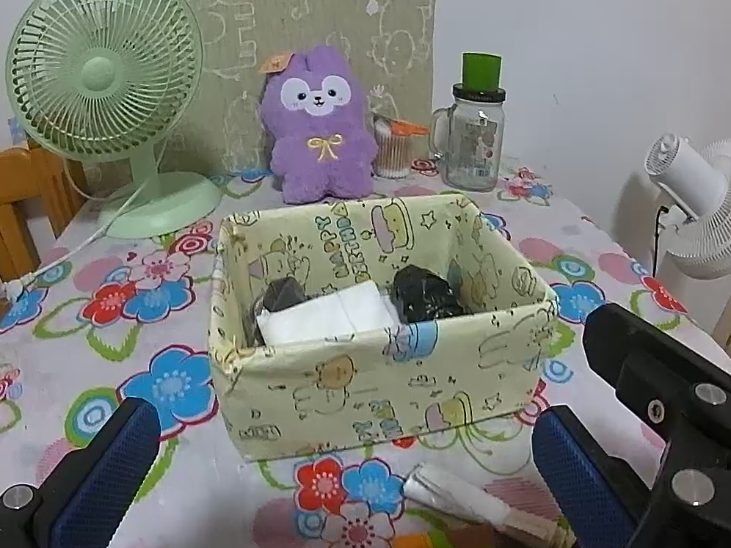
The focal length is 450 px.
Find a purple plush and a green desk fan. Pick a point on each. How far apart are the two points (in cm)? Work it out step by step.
Purple plush: pixel (311, 106), depth: about 54.2 cm
Green desk fan: pixel (108, 49), depth: about 35.3 cm
Gap in the image plane: about 18.6 cm
Depth gap = 54.2 - 35.3 = 18.9 cm
Distance = sqrt(gap in the image plane^2 + depth gap^2) = sqrt(18.6^2 + 18.9^2) = 26.5 cm
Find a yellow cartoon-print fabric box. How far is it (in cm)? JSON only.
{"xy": [421, 377], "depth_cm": 23.8}
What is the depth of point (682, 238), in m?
0.664
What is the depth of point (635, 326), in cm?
9.0
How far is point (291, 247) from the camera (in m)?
0.344
